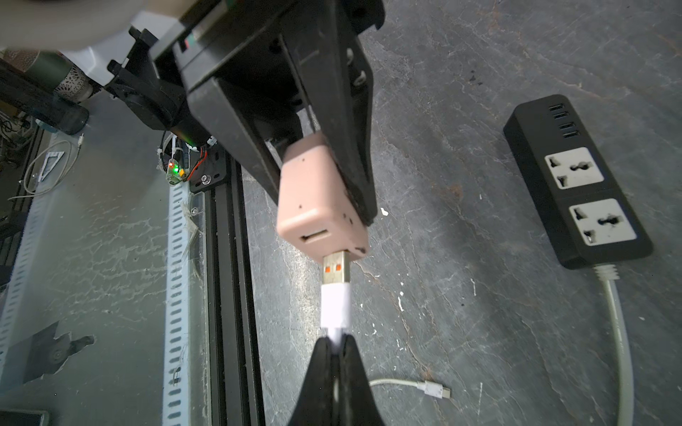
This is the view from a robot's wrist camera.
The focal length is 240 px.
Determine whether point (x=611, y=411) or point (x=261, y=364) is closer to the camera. Between point (x=611, y=411) and point (x=261, y=364), the one that comes first in depth is point (x=611, y=411).
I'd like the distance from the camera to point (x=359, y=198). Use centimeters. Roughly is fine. Relative to the camera, point (x=359, y=198) sits at a depth of 10 cm.
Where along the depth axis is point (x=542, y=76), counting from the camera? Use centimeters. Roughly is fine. Seen from the camera, point (x=542, y=76) lies at a depth of 28 cm.
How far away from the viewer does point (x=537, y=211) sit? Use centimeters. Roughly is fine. The z-distance from the camera to point (x=537, y=211) is 24 cm.
